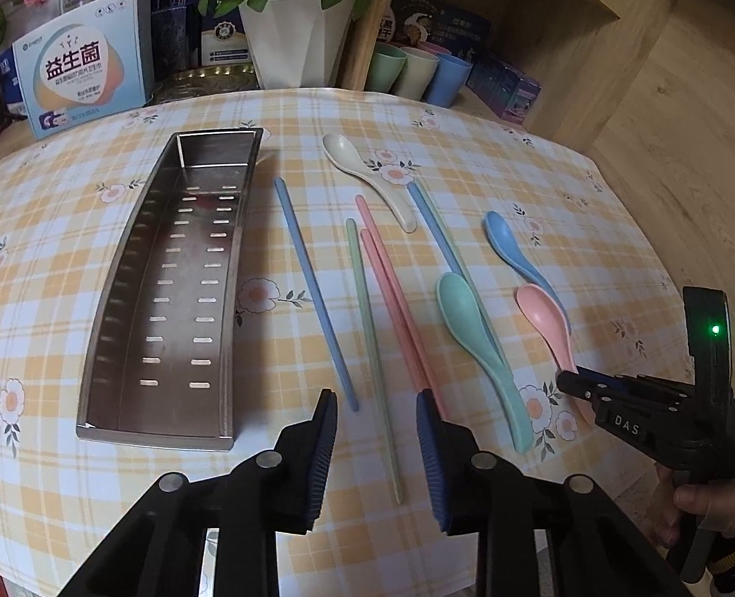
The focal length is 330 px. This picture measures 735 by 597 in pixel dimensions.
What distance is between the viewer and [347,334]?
0.760 feet

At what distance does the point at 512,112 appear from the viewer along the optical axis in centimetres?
59.8

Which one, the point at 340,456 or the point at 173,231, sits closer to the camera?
the point at 340,456

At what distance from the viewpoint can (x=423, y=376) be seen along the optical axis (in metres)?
0.225

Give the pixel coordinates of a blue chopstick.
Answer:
(307, 278)

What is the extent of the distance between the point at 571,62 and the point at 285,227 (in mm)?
656

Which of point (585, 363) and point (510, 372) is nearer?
point (510, 372)

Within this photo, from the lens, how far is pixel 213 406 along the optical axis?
0.605 ft

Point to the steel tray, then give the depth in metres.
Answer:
[108, 332], 0.162 metres

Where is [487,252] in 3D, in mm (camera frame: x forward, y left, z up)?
(312, -118, 46)

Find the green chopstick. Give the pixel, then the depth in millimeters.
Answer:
(364, 305), 246 millimeters

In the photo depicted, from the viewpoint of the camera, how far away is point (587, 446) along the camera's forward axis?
0.217 metres

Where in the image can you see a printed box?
(81,84)

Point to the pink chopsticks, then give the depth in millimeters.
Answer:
(388, 283), 262 millimeters

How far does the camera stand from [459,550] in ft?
0.529

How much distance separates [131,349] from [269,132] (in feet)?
0.955

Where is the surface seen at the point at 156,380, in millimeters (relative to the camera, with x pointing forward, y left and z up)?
(182, 140, -52)

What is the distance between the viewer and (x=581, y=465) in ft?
0.680

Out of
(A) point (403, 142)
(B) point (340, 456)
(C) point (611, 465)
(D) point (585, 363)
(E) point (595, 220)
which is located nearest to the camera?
(B) point (340, 456)

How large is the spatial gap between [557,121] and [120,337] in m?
0.766

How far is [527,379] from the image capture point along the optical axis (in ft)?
0.794

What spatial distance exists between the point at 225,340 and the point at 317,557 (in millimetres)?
137
